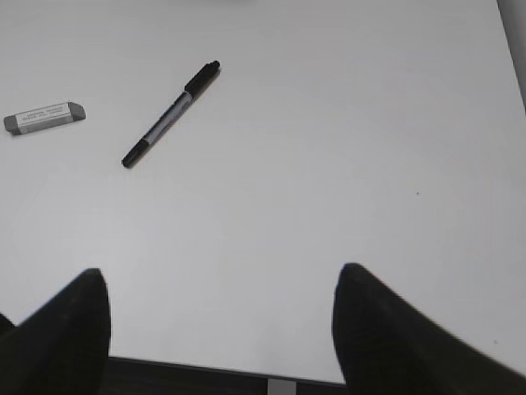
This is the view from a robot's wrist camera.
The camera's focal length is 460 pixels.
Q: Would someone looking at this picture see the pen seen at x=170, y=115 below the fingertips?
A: No.
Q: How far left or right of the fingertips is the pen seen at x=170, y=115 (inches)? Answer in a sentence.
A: The lateral offset of the pen seen at x=170, y=115 from the gripper fingertips is 1.7 in to the left.
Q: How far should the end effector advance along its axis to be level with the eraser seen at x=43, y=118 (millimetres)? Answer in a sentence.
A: Depth-wise, along the approach, the eraser seen at x=43, y=118 lies in front of the fingers by 289 mm.
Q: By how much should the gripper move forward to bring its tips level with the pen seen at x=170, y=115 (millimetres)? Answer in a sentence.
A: The forward offset of the pen seen at x=170, y=115 from the gripper's fingertips along the gripper's pointing direction is 297 mm.
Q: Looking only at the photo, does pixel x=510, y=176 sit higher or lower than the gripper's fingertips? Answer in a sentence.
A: In the photo, pixel x=510, y=176 appears higher than the gripper's fingertips.
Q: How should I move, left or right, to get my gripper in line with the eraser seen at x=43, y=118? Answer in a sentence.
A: With respect to the fingers, the eraser seen at x=43, y=118 is located on the left.
